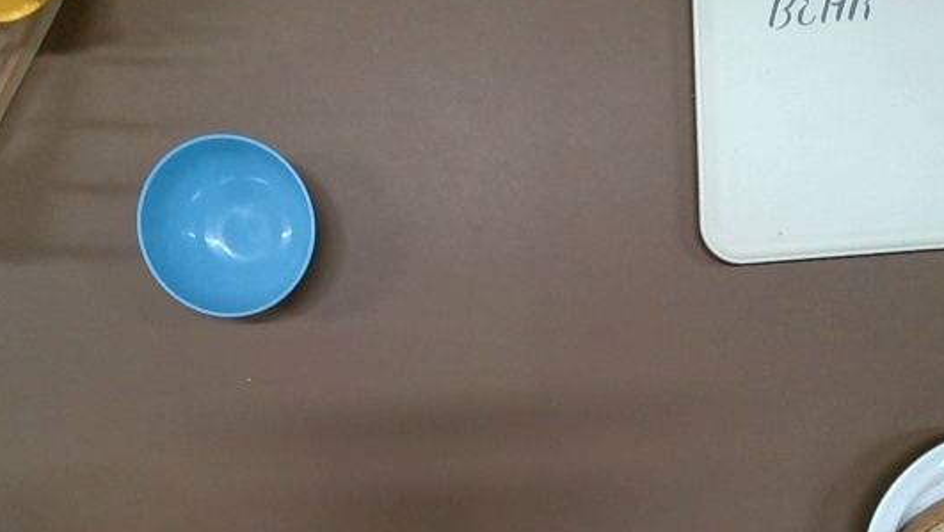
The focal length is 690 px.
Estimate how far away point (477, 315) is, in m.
0.57
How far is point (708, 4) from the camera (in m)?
0.53
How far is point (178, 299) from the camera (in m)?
0.57
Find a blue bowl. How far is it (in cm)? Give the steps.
Position in the image: (226, 216)
Endpoints: (161, 160), (290, 290)
Apparent size = √((290 − 161)² + (290 − 160)²) = 183 px
True size ≈ 13.4 cm
Depth = focal length × true size / apparent size = 690 × 13.4 / 183 = 50.5 cm
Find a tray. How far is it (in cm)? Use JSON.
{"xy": [859, 41], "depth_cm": 53.2}
